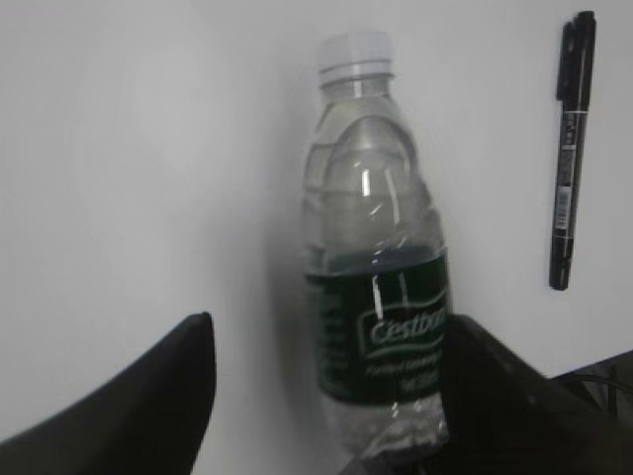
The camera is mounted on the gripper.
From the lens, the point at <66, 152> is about 225 mm away.
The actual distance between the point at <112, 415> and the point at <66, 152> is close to 182 mm.
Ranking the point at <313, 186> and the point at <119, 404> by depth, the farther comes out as the point at <313, 186>.
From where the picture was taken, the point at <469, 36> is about 240 mm away.
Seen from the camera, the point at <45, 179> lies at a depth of 225 mm.
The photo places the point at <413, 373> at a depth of 189 mm.
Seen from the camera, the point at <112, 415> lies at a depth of 75 mm.
